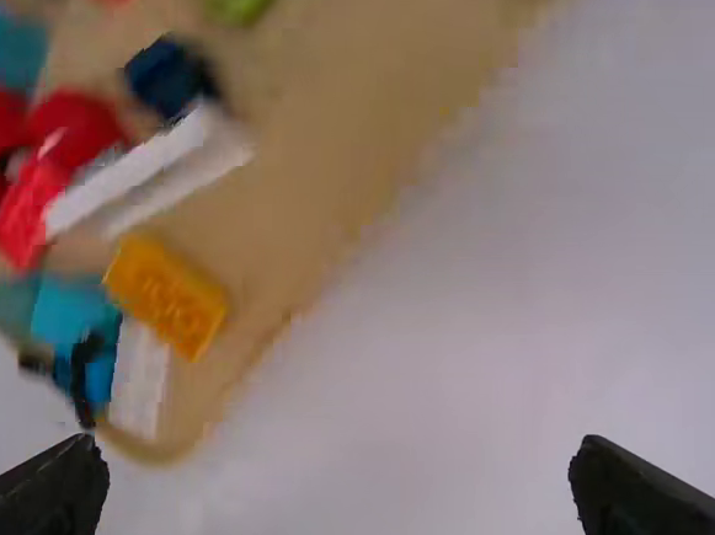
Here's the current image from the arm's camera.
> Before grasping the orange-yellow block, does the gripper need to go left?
yes
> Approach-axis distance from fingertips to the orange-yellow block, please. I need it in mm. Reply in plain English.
Around 151 mm to go.
